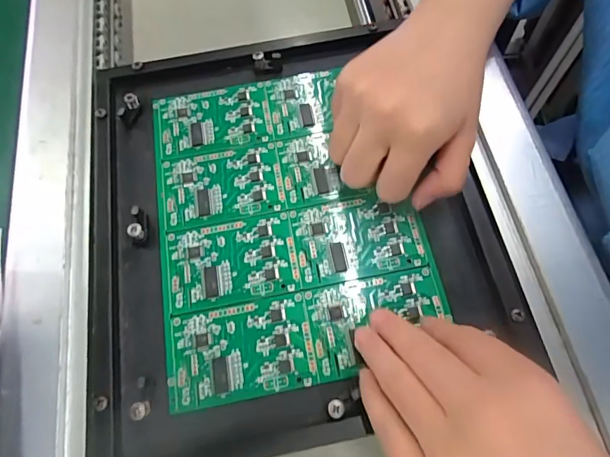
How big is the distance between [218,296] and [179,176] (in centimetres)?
8.3

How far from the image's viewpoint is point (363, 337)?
0.743ft

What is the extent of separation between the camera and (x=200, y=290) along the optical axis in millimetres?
249

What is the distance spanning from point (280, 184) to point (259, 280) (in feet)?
0.205

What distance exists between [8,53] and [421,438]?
2.685 feet

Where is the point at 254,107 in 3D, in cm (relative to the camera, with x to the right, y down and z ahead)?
(-3.5, -8.3, 29.2)

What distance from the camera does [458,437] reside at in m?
0.152

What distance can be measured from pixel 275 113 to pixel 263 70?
0.038m

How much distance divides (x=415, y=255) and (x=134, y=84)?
0.227 metres

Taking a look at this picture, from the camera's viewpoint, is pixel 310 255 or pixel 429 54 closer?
pixel 429 54

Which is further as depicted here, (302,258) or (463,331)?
(302,258)

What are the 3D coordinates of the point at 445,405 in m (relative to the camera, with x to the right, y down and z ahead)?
(0.053, 0.066, 0.163)

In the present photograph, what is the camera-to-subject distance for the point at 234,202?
268 mm

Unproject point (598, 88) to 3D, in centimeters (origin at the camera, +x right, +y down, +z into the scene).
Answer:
(19.6, -9.3, 27.7)

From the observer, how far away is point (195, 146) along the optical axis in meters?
0.283

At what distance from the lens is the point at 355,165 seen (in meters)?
0.242

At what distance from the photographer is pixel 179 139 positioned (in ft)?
0.941

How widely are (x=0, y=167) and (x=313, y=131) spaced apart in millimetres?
730

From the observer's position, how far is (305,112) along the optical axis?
11.34 inches

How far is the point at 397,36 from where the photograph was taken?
0.232m

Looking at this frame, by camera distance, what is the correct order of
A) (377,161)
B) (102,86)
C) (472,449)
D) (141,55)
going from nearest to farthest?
(472,449)
(377,161)
(102,86)
(141,55)

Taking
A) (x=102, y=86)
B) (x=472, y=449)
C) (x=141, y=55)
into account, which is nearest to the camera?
(x=472, y=449)

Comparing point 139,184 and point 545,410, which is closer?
point 545,410
